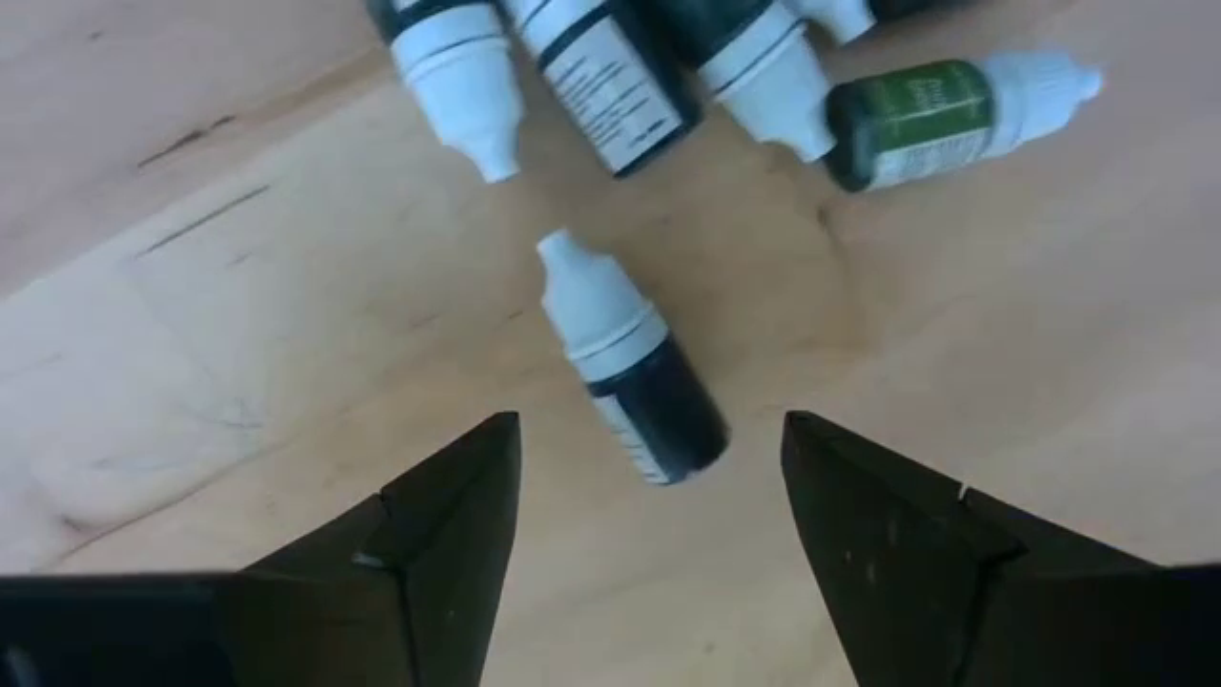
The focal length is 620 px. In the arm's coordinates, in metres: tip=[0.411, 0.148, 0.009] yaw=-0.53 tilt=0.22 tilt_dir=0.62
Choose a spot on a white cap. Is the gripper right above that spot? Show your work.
White cap: at (601, 310)
Where the gripper would land: (666, 444)
Offset right in the picture ≈ -0.011 m
Offset up in the picture ≈ 0.023 m
Picture right, in the arm's axes = (cos(yaw), sin(yaw)) = (cos(-0.53), sin(-0.53)) = (0.863, -0.506)
Picture up, in the arm's axes = (-sin(yaw), cos(yaw)) = (0.506, 0.863)
Move = offset right × picture right + offset up × picture up = -0.011 × (0.863, -0.506) + 0.023 × (0.506, 0.863) = (0.002, 0.025) m
Target = tip + move = (0.411, 0.148) + (0.002, 0.025) = (0.413, 0.173) m
Length of the move = √(0.002² + 0.025²) = 0.025 m
Lined up (within 0.02 m)? 0.025 ≥ 0.02, so no
